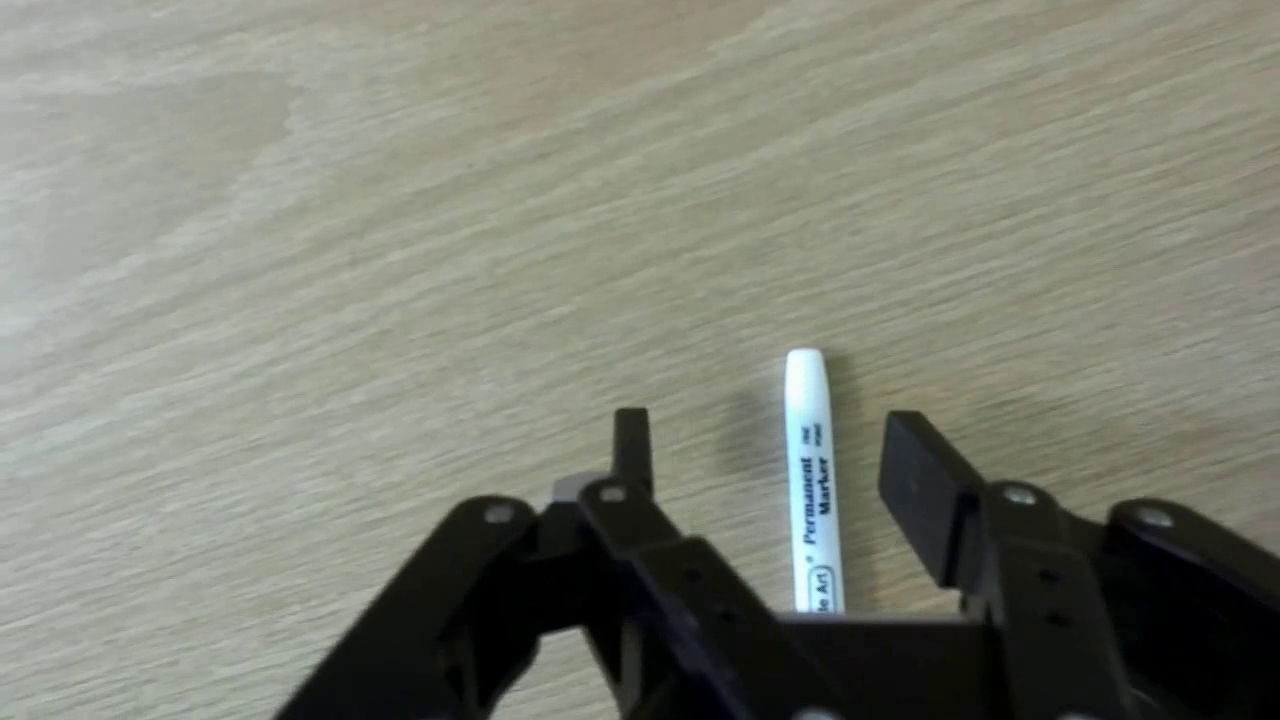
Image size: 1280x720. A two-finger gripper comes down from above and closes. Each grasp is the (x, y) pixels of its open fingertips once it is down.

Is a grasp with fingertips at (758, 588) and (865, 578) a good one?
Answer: Yes

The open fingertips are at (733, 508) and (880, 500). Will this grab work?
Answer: Yes

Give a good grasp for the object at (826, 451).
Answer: [[741, 482], [869, 470]]

